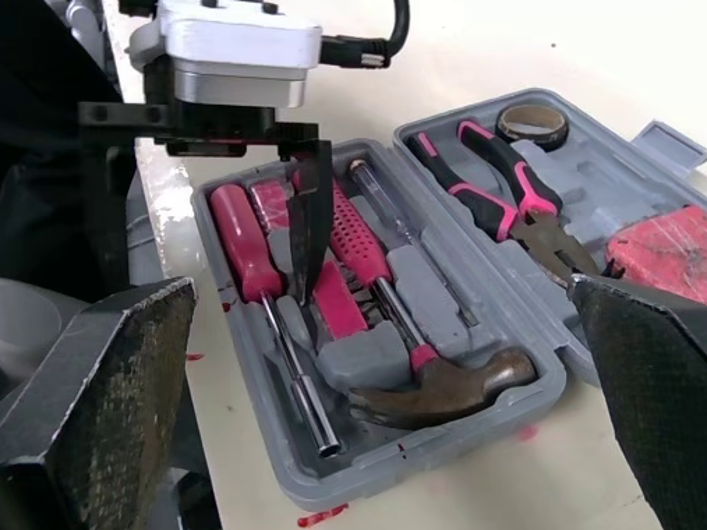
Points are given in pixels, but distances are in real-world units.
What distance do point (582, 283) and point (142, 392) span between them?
0.256 ft

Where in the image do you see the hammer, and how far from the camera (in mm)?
(444,387), 218 mm

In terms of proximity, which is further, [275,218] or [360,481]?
[275,218]

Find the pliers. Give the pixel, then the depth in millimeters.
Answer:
(545, 240), 274 millimeters

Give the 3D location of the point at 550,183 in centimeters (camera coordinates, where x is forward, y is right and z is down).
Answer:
(30.6, 10.8, -4.5)

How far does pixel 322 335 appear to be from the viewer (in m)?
0.248

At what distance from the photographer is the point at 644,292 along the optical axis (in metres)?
0.086

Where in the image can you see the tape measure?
(686,250)

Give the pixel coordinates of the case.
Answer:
(359, 477)

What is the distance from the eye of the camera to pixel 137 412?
2.80 inches

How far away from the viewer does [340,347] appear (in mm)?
234

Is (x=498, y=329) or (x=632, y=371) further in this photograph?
(x=498, y=329)

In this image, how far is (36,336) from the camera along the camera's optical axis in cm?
36.4

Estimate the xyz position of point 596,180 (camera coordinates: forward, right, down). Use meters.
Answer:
(0.322, 0.141, -0.050)

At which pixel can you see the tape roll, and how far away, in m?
(534,126), 0.344 m

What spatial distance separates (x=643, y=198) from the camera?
12.03 inches

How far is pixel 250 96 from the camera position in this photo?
0.172 metres

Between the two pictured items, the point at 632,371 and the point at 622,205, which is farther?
the point at 622,205

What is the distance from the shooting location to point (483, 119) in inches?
14.00

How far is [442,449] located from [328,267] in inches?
4.09

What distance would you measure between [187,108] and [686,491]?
189 millimetres

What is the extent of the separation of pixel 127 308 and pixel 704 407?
0.074 meters

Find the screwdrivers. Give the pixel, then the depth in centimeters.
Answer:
(251, 253), 27.4 centimeters
